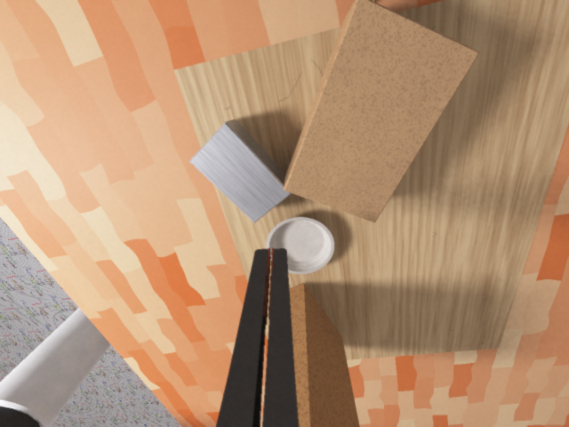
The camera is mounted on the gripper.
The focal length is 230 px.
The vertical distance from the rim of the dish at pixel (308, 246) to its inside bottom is 0.8 cm.
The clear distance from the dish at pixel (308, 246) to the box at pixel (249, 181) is 1.6 cm.
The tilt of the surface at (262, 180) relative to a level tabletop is 0 degrees.
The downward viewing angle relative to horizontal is 64 degrees.
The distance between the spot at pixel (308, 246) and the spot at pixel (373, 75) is 12.4 cm.
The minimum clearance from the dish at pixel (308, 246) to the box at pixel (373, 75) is 2.2 cm.
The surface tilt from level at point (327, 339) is 90 degrees.
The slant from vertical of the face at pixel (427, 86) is 90 degrees.
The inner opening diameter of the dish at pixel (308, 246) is 4.8 cm.
